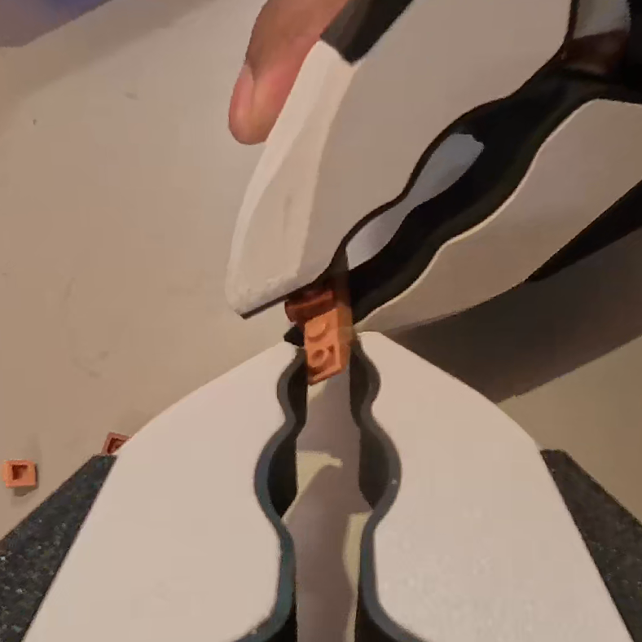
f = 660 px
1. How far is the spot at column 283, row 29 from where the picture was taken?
around 13.0 centimetres
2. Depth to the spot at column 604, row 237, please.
around 15.1 centimetres
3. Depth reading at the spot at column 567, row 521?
around 8.0 centimetres
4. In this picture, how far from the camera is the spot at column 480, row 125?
around 16.3 centimetres
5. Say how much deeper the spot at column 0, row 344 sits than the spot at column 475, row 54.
around 10.0 centimetres
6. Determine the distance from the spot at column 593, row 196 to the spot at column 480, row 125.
around 3.4 centimetres
